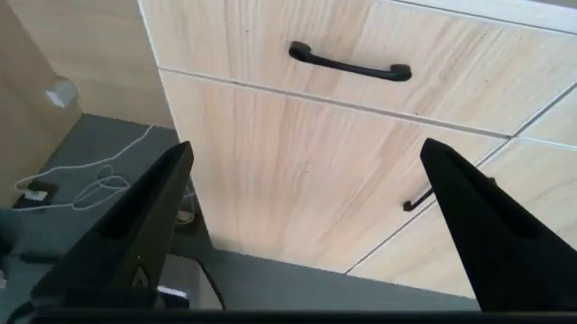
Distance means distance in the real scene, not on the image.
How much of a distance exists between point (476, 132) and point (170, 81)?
16.36 inches

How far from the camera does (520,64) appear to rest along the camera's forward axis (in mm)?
300

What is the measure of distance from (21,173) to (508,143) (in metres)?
1.412

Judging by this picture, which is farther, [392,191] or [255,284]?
[255,284]

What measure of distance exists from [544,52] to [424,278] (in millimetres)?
786

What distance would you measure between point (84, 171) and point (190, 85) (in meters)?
0.982

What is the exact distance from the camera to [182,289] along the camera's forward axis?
2.462ft

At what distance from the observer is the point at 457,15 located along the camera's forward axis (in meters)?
0.263

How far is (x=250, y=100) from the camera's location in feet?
1.316

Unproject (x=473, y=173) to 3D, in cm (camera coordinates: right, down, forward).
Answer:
(6.4, 0.4, 10.0)

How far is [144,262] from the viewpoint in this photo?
79 mm

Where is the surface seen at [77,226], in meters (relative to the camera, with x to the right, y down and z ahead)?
(-0.743, 0.226, 1.031)

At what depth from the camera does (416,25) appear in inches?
10.92

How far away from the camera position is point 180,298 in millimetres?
746

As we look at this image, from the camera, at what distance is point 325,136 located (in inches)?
17.22

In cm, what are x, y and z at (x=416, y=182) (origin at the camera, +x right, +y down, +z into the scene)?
(21.9, 3.3, 49.3)

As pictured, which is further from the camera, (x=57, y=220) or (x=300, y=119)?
(x=57, y=220)

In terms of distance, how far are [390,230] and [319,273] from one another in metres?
0.408

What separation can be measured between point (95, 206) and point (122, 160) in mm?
194

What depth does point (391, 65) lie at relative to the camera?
318 mm

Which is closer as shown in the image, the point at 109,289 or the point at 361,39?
the point at 109,289

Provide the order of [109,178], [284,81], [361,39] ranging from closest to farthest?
[361,39] → [284,81] → [109,178]

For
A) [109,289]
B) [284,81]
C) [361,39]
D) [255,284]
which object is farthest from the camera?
[255,284]
